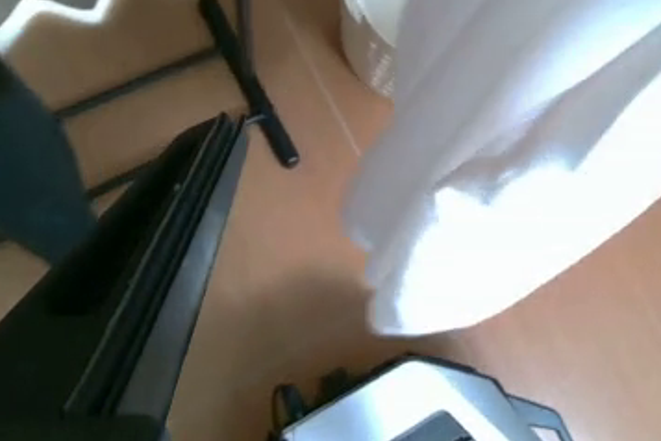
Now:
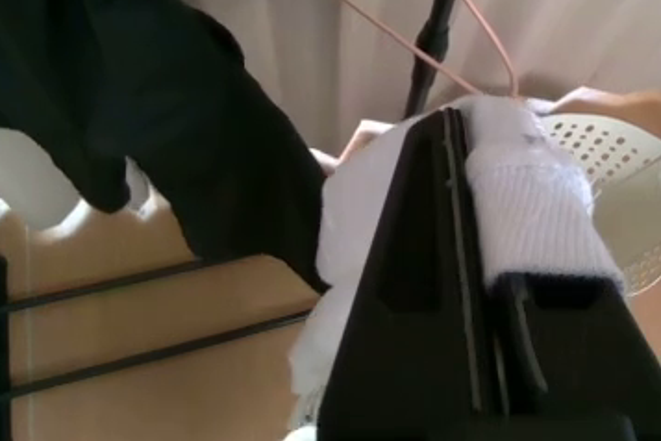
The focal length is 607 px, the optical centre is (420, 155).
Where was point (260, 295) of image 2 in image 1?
[130, 138]
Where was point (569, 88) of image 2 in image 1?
out of view
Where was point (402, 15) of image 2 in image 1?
out of view
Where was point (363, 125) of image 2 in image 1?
out of view
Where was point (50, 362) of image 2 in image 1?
out of view
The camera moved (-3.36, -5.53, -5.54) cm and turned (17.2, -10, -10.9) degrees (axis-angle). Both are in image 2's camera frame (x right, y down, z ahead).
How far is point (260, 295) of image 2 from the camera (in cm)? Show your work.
Same point in image 1: (130, 138)
Lens distortion: small
Without the rotation = (130, 138) rotated by (-17.2, 10, 10.9) degrees = (237, 275)
Parallax in x = 237 - 260 = -23 px
Pixels from centre = 237 - 420 = -183 px
Depth = (focal length × move right - pixels from centre × move ahead) / parallax = (607 × (-3.36) - (-183) × (-5.54)) / (-23) = (-2039.52 - 1013.82) / (-23) = -3053.34 / (-23) = 132.8 cm
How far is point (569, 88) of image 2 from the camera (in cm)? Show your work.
Same point in image 1: out of view, so can't triangulate
Estimated depth ≈ 152.7 cm
